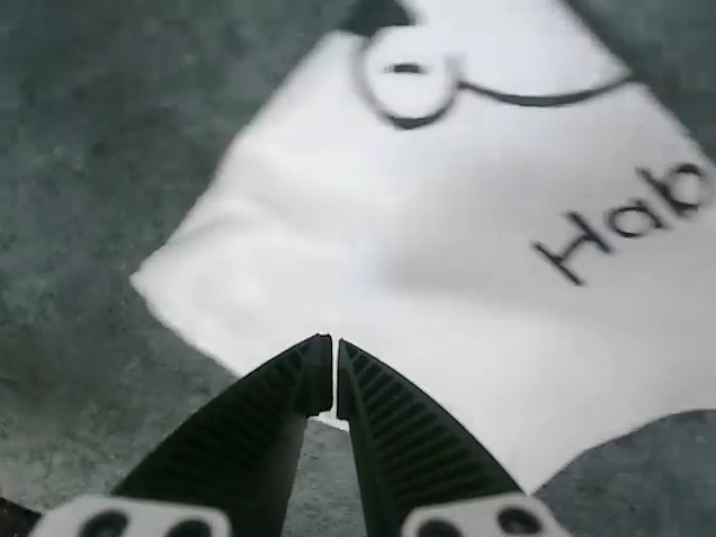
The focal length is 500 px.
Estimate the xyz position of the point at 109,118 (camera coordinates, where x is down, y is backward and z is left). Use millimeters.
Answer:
(-48, -162, 83)

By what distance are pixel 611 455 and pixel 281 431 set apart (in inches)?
7.28

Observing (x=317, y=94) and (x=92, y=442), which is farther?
(x=92, y=442)

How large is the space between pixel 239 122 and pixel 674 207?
0.14 meters

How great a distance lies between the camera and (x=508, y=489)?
0.272 feet

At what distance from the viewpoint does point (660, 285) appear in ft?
0.59

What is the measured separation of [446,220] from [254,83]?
75mm

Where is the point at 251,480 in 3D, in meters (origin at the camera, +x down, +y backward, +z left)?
(0.035, -0.084, 0.020)

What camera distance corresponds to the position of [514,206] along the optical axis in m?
0.17

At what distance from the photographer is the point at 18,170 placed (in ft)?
0.56

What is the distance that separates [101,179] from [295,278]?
0.239ft

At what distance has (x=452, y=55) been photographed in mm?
147

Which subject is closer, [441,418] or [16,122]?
[441,418]

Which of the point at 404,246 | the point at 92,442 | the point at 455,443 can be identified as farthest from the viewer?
the point at 92,442

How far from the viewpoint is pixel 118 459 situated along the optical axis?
23.1cm

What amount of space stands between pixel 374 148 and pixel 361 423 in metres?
0.09

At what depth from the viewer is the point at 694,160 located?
163 millimetres

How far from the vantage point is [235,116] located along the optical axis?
160mm

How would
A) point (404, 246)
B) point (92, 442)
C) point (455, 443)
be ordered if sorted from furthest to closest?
point (92, 442) > point (404, 246) > point (455, 443)

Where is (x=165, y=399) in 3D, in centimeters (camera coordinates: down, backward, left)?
(5.5, -21.4, 8.6)

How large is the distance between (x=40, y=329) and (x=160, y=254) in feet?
0.21

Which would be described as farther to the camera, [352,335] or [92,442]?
[92,442]

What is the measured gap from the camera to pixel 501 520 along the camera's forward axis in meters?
0.07
